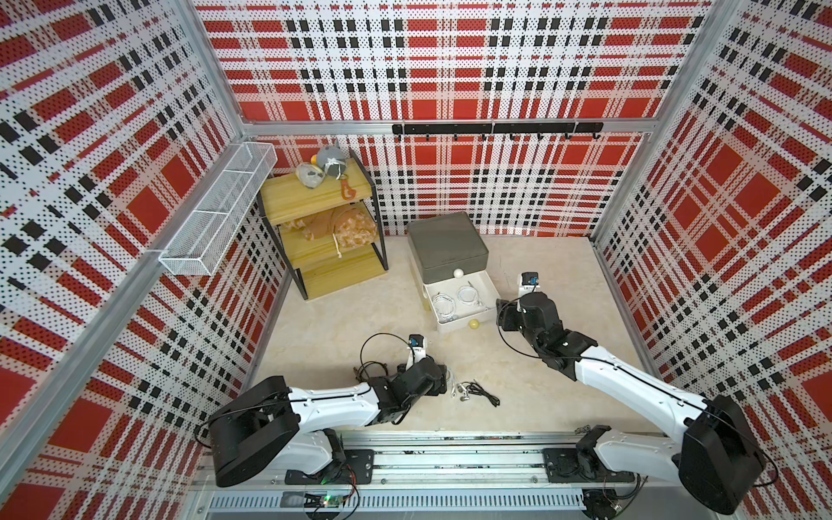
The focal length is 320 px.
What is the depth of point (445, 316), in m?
0.92
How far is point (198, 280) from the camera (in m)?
0.76
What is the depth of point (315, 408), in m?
0.49
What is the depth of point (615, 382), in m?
0.51
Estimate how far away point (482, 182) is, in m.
1.10
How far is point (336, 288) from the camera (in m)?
1.08
